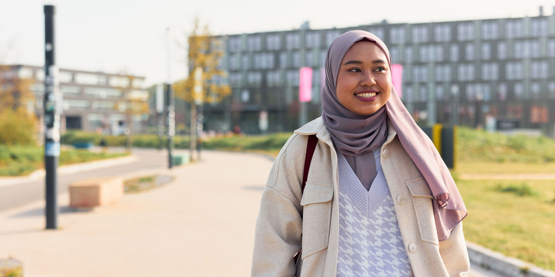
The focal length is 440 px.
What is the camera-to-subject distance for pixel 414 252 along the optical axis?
1.81m

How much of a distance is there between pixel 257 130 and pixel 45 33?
204ft

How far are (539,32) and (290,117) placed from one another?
1454 inches

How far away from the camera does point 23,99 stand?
125 ft

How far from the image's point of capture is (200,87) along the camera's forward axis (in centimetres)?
2308

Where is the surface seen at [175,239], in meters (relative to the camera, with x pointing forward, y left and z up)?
(6.34, 1.46, -1.45)

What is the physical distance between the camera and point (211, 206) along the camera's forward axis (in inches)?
362

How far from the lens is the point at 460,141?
26.1 m

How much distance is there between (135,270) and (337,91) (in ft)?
12.9

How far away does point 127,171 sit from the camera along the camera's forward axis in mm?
18344

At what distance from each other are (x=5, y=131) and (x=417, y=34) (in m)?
55.1

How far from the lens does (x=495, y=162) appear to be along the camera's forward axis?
70.4 ft

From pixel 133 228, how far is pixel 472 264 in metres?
4.98

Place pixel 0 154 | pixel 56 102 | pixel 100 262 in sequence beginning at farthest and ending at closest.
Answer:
1. pixel 0 154
2. pixel 56 102
3. pixel 100 262

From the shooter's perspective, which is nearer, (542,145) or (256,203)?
(256,203)

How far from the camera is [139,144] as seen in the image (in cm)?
4309

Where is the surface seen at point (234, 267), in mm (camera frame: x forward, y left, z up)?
(5105, 492, -1487)

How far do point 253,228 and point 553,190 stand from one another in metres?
8.67

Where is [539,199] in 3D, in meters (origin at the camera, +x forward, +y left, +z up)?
(9.80, -5.80, -1.36)

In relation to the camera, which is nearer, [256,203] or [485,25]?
[256,203]

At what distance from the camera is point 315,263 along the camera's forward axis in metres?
1.85

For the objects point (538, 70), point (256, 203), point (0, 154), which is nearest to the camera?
point (256, 203)

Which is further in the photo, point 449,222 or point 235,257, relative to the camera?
point 235,257
